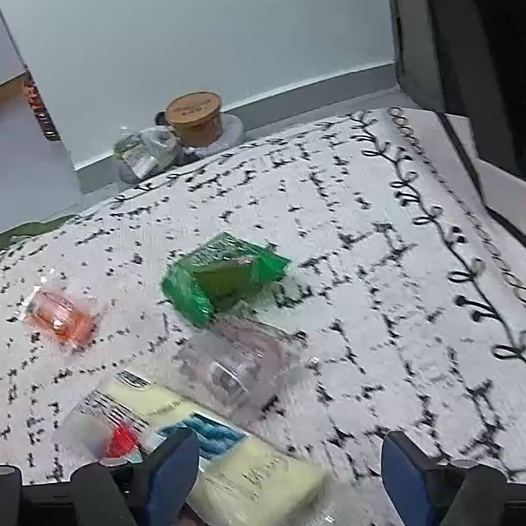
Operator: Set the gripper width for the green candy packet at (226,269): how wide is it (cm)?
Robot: Probably around 3 cm.
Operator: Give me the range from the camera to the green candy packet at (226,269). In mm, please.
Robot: It's 247 mm away.
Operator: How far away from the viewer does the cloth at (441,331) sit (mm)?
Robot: Close to 224 mm.
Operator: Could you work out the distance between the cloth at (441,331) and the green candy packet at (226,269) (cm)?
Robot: It comes to 10 cm.
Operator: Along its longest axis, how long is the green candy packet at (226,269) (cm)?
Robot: It's about 5 cm long.
